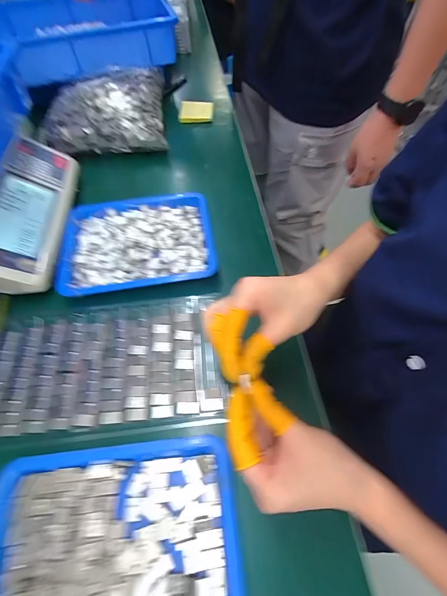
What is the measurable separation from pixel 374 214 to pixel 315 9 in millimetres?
382

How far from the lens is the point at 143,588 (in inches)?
9.27

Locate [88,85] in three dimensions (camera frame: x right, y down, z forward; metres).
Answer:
(-0.258, -0.407, 0.540)

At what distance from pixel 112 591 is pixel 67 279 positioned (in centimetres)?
33.1

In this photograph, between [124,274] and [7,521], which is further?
[124,274]

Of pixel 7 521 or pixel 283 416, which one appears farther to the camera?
pixel 7 521

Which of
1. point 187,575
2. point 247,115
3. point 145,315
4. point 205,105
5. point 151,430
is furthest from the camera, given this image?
point 247,115

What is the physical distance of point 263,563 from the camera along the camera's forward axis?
0.814 ft

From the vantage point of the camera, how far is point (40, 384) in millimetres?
327

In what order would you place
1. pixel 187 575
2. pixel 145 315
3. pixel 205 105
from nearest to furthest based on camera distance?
pixel 187 575, pixel 145 315, pixel 205 105

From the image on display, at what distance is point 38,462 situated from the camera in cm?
27.4

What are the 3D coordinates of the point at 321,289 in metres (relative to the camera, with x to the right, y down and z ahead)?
(0.090, -0.008, 0.257)

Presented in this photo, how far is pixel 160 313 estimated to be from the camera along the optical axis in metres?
0.371

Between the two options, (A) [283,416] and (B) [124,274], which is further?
(B) [124,274]

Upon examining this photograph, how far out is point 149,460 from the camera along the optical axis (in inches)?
11.16

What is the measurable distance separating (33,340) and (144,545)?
0.259 meters

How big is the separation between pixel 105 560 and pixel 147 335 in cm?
21.2

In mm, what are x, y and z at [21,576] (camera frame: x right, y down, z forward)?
(-170, 234, 237)

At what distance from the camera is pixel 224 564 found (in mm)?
245

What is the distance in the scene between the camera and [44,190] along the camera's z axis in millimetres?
447

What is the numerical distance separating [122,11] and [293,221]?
0.660 m

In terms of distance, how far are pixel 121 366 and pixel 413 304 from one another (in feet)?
0.987

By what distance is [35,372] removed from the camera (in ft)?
1.095
